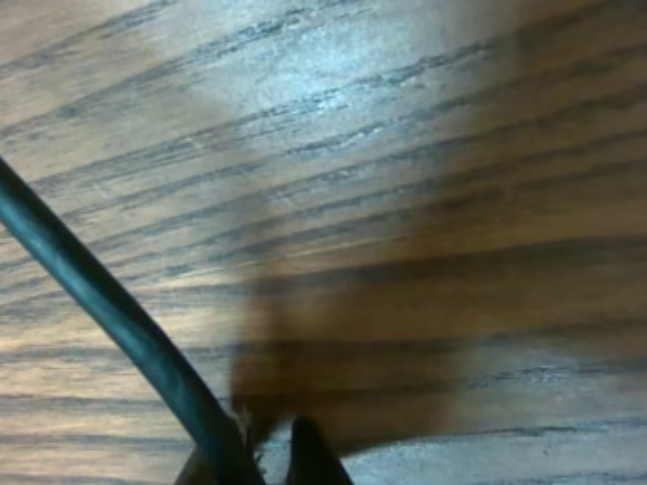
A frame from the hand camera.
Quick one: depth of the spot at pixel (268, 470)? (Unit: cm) 10.4 cm
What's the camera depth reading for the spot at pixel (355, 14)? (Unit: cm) 7.4 cm
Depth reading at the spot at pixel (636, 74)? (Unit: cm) 7.2 cm
